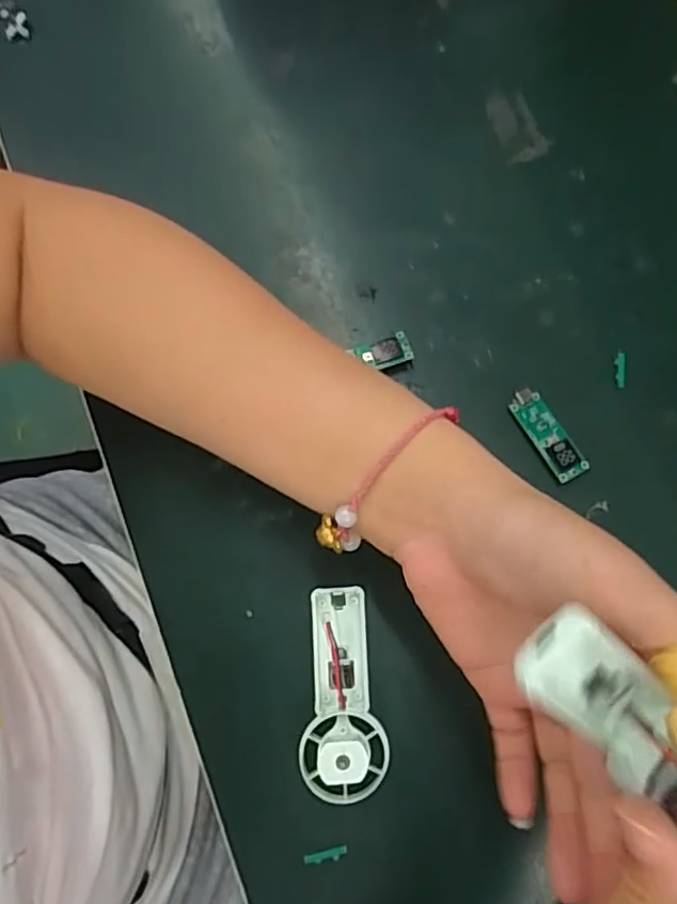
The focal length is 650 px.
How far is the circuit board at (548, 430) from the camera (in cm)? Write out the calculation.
Edge pixels: (516, 392), (577, 478)
Actual size ≈ 5.4 cm
Size in pixels = sqrt((577 - 516)^2 + (478 - 392)^2) = 105 px
Distance = focal length * actual size / size in pixels = 650 * 5.4 / 105 = 33.4 cm
